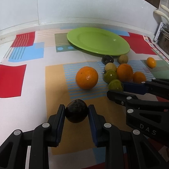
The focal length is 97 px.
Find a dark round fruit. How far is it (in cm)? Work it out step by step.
Pixel: (76, 113)
Edge pixels: (68, 120), (85, 102)
Size in pixels = √((85 - 68)² + (120 - 102)²) = 25 px
Physical size ≈ 2.9 cm
Distance = focal length · physical size / size in pixels = 97 · 2.9 / 25 = 11.3 cm
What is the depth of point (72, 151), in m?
0.108
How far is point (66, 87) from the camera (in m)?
0.179
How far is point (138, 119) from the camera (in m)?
0.072
